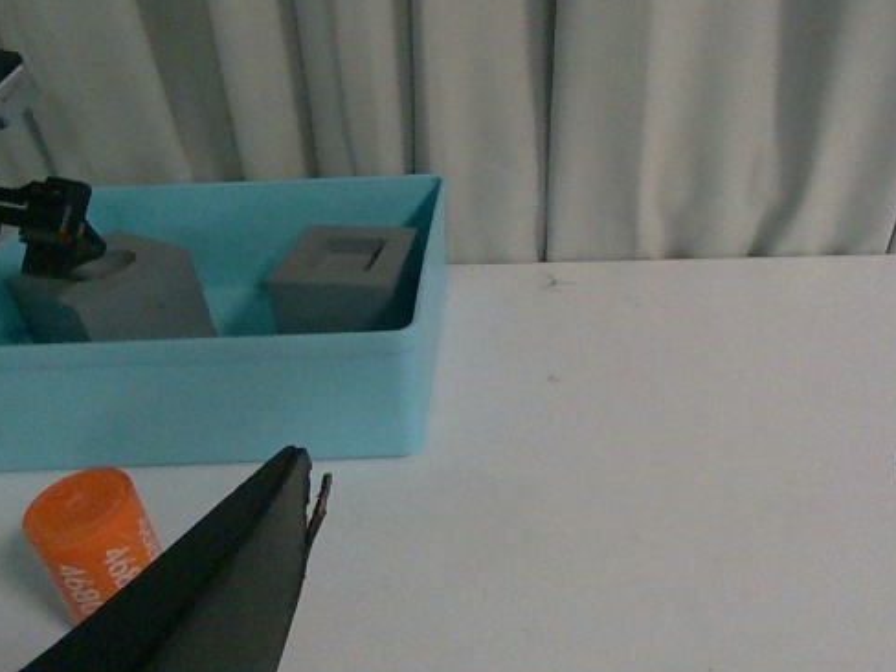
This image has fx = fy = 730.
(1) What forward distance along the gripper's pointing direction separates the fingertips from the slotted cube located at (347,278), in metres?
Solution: 0.365 m.
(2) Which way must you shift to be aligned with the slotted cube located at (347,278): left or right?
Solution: Left.
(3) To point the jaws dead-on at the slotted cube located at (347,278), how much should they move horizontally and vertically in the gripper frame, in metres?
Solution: 0.127 m left; 0.178 m down.
